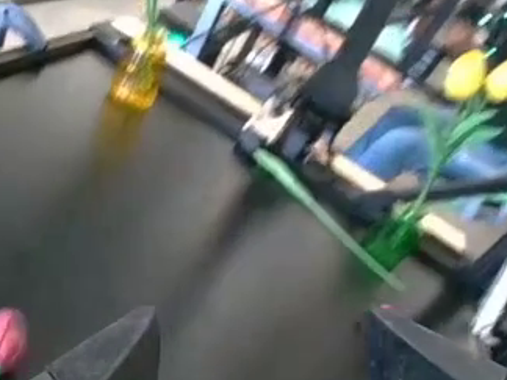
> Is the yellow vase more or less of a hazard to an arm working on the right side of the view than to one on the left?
less
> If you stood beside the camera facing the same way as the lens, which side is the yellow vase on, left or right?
left
